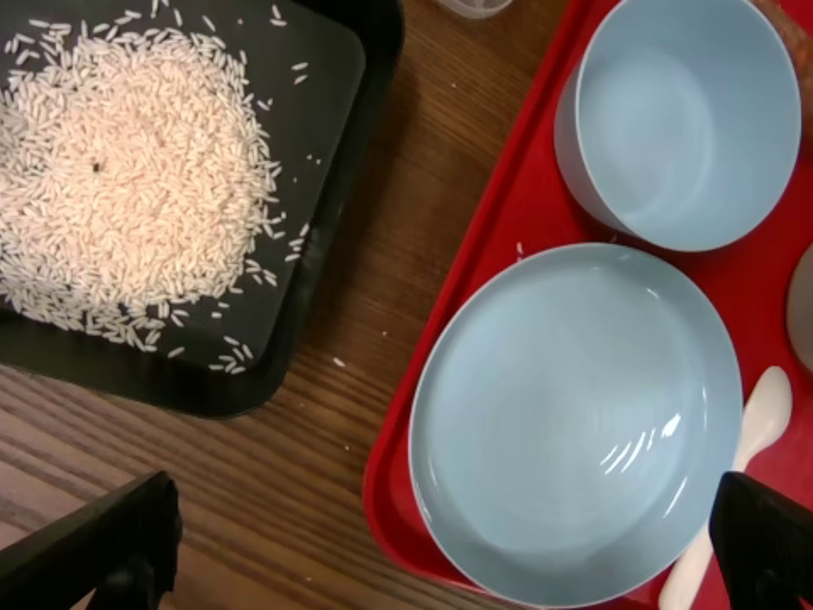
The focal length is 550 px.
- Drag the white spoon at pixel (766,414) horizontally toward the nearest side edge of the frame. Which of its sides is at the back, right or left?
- left
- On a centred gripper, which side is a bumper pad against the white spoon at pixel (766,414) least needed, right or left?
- left
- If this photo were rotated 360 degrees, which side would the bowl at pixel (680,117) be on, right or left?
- right
